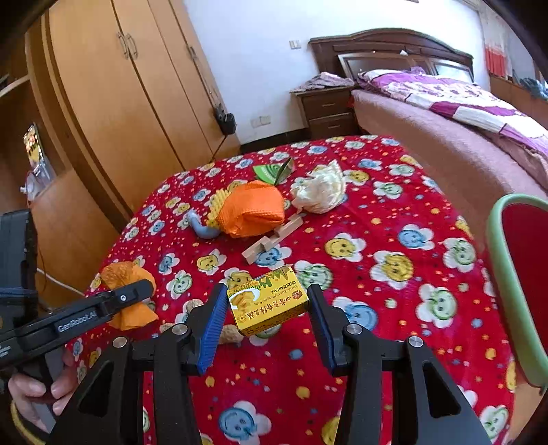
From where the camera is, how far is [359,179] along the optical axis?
266mm

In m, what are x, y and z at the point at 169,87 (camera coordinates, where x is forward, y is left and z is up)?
(0.770, 0.489, 0.723)

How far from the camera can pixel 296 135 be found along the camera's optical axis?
1.856 m

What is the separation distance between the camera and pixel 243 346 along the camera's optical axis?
6.01 inches

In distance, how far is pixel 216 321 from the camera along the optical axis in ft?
0.298

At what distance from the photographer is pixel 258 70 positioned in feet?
4.737

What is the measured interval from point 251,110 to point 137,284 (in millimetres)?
1942

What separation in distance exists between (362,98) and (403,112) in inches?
20.19

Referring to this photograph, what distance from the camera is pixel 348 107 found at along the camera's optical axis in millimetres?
1367

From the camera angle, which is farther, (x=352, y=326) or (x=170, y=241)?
(x=170, y=241)

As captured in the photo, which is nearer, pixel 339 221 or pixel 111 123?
pixel 339 221

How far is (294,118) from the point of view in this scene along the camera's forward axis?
1.758 meters

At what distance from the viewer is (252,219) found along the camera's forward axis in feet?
0.711

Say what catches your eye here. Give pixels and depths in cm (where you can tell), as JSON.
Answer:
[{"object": "stiff yellow cake box", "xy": [274, 304], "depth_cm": 10.7}, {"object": "green packet", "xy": [274, 170]}]

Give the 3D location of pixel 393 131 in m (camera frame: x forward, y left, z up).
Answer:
(0.921, -0.683, 0.564)

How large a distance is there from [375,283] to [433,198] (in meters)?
0.140

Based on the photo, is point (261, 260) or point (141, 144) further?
point (141, 144)

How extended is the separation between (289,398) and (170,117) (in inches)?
40.54
